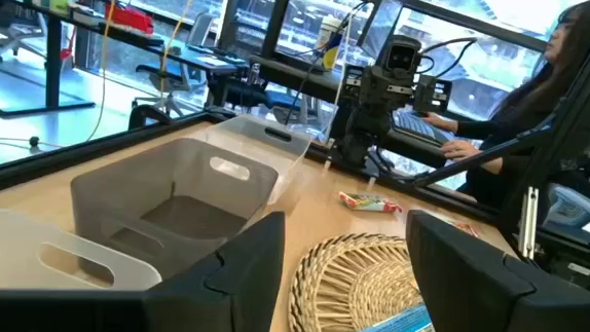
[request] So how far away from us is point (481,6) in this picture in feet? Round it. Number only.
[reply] 9
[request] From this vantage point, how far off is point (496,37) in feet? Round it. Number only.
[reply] 9
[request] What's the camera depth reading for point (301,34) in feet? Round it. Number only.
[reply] 5
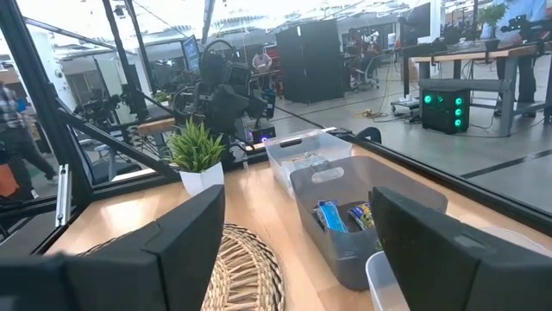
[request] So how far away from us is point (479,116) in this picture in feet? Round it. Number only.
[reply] 11
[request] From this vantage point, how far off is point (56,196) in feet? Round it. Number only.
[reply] 2
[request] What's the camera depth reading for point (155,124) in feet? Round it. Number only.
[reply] 6
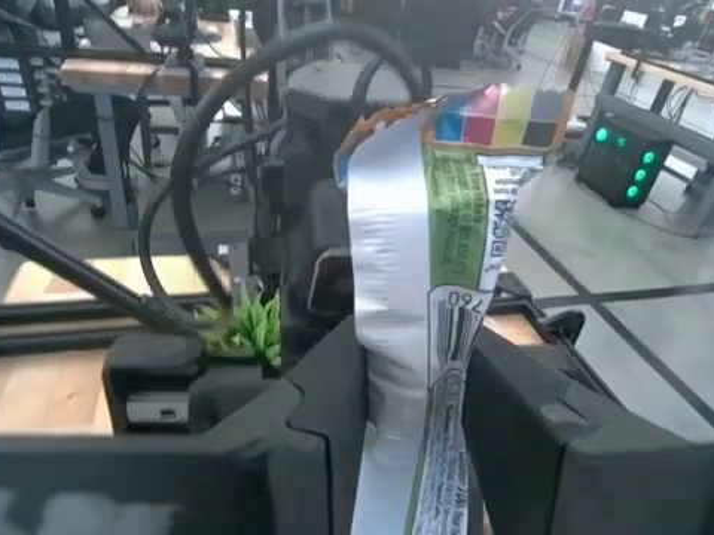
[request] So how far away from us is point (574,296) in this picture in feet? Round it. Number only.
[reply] 8
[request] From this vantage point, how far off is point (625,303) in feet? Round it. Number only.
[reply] 8
